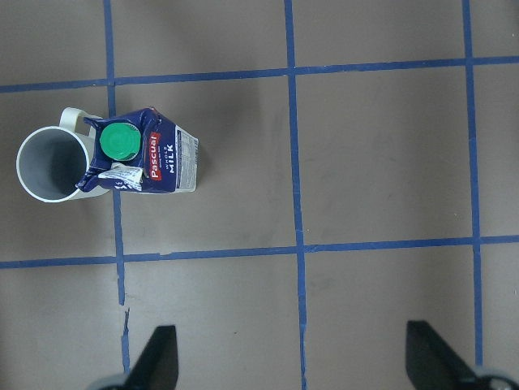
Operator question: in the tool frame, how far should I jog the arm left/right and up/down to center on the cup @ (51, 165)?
left: 27.3 cm, up: 6.0 cm
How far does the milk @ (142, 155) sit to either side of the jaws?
left: 11.2 cm
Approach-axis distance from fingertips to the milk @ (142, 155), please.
16.5 cm
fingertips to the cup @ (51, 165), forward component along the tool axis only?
31.5 cm
